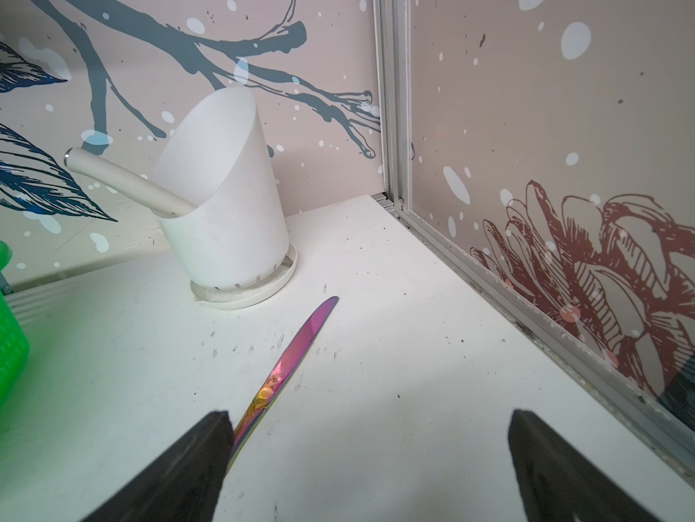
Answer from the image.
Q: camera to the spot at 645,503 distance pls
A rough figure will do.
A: about 15 cm
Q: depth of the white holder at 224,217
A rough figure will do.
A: about 27 cm
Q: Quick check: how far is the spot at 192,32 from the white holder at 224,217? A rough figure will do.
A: about 29 cm
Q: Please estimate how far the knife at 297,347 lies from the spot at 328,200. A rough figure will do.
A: about 34 cm
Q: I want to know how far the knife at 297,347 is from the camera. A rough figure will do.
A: about 27 cm
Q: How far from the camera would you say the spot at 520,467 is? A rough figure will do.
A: about 8 cm
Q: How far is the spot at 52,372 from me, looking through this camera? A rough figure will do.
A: about 28 cm
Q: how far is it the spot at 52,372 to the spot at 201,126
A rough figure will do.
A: about 25 cm
